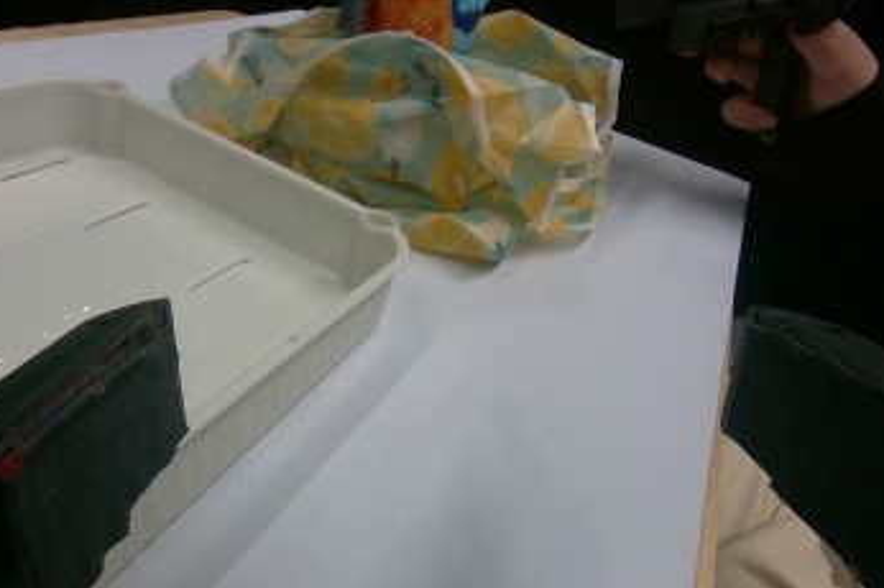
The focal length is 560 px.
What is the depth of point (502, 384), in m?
0.227
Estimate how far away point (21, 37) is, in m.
0.448
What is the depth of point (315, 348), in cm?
18.3
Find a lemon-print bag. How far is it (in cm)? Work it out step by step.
Pixel: (458, 141)
Endpoints: (173, 93), (606, 149)
Apparent size = sqrt((606 - 173)^2 + (149 - 93)^2) = 437 px
Real size ≈ 22.2 cm
Depth = focal length * real size / apparent size = 560 * 22.2 / 437 = 28.4 cm
